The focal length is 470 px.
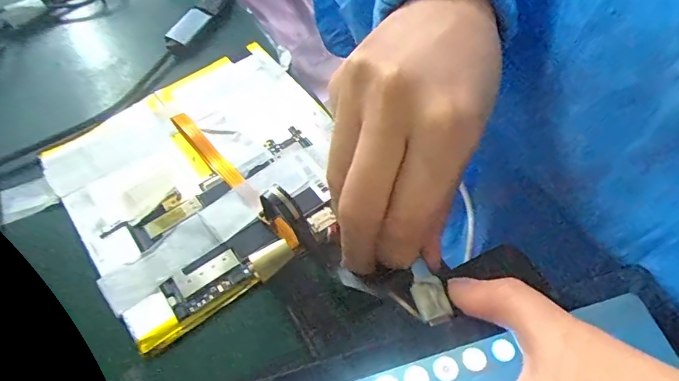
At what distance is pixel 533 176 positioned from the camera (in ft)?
0.652

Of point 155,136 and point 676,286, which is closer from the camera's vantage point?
point 676,286

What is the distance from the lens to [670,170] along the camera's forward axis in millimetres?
163

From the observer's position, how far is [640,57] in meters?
0.161

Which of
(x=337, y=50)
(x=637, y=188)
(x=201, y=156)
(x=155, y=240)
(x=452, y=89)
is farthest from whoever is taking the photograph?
(x=337, y=50)

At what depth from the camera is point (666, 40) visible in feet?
0.505

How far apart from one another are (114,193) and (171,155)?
0.032m

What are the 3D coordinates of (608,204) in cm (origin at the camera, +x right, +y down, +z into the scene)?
(10.4, 0.6, 18.1)

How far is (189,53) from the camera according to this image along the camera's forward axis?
0.271 metres

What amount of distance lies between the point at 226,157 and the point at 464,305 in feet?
0.434

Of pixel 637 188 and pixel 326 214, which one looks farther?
pixel 326 214

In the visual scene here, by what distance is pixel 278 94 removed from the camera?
25.2 centimetres

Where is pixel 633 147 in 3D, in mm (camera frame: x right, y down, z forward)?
(107, -16, 171)

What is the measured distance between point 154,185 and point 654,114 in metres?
0.207

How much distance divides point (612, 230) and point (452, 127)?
0.274 feet

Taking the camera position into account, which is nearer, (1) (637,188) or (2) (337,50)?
(1) (637,188)

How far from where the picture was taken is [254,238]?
20.5 centimetres

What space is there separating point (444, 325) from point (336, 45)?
21.4 cm

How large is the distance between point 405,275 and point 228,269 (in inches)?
2.93

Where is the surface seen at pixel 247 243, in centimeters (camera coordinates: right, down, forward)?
(-4.0, 2.3, 20.4)

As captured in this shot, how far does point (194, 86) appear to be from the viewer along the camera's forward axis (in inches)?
10.02

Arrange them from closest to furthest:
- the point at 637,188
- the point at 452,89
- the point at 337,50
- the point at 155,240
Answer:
the point at 452,89, the point at 637,188, the point at 155,240, the point at 337,50

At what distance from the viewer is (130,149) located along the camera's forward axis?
233 mm
